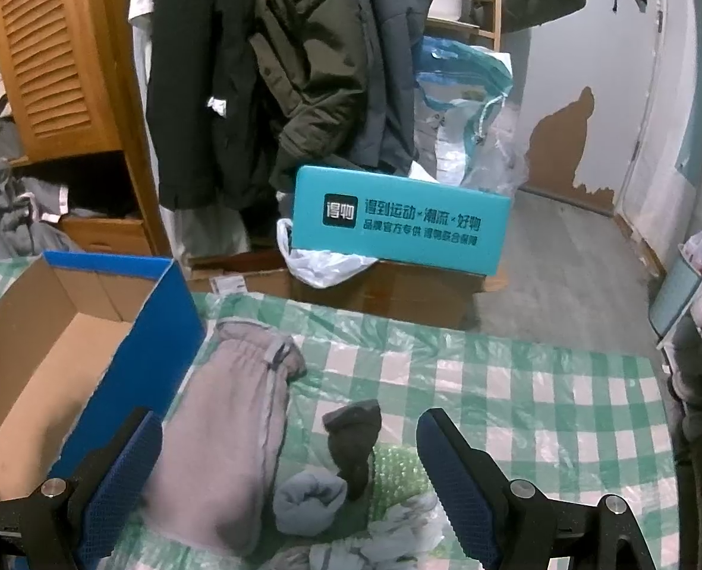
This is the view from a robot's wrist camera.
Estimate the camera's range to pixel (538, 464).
31.2 cm.
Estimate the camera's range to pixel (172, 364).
31.7 cm.
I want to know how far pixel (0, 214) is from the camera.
65.3 cm.
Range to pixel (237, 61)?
51.3 cm.
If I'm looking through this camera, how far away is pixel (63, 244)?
82.9 cm.
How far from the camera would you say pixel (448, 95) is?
52.2 cm.
